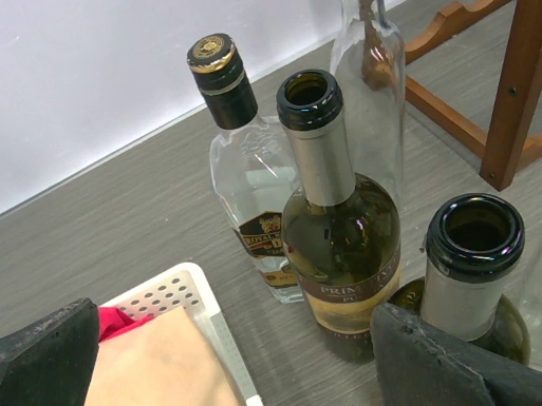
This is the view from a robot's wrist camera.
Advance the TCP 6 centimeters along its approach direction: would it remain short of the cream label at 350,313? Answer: yep
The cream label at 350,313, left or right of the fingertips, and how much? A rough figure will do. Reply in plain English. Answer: For the cream label at 350,313: 8 centimeters right.
